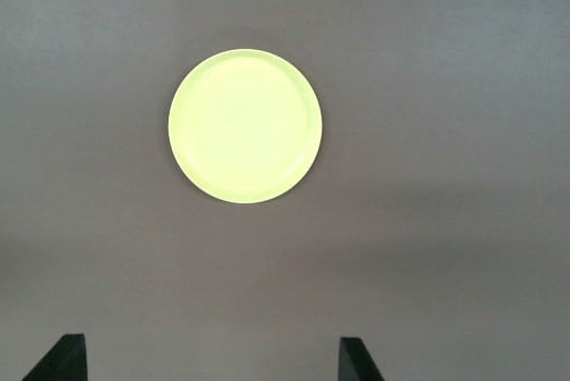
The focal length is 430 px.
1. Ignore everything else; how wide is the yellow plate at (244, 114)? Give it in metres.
0.185m
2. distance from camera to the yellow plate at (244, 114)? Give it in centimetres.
The yellow plate at (244, 114) sits about 52.7cm away.
